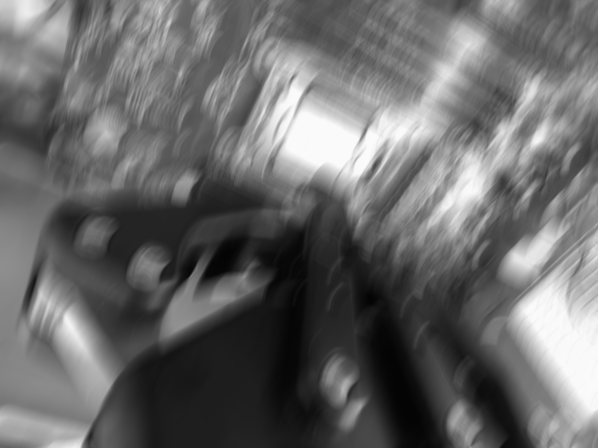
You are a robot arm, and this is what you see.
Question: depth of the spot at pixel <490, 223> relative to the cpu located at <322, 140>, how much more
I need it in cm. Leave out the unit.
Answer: 3.9

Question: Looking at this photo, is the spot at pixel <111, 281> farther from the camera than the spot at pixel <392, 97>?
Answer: no

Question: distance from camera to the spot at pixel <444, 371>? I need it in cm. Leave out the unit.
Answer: 7.5

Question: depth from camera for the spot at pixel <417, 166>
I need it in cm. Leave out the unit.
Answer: 22.9

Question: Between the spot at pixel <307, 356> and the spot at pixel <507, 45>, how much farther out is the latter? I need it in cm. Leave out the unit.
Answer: 12.6

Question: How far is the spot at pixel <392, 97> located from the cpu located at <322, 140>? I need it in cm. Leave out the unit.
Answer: 4.6

